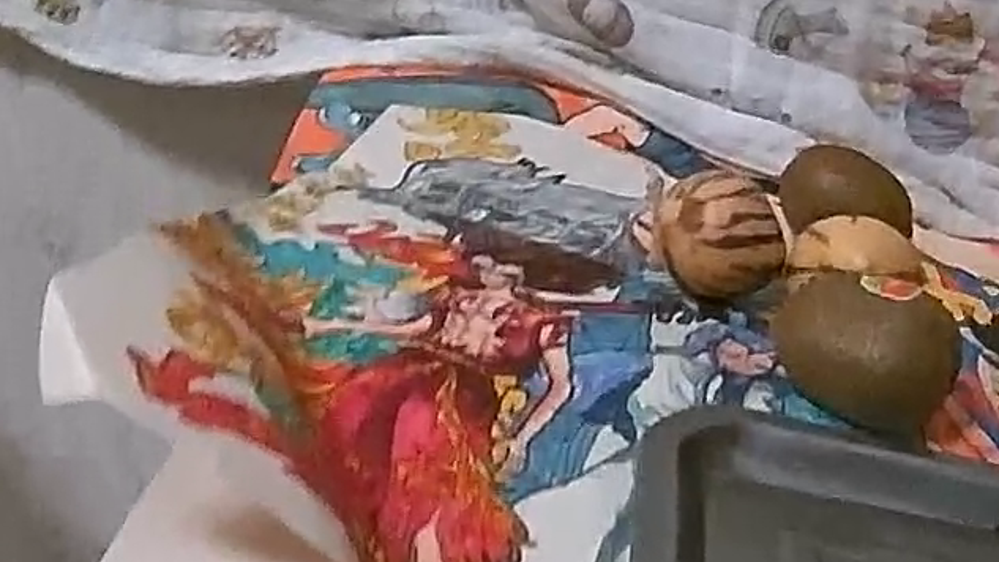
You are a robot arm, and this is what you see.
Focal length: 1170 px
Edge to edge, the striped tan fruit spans 47 millimetres.
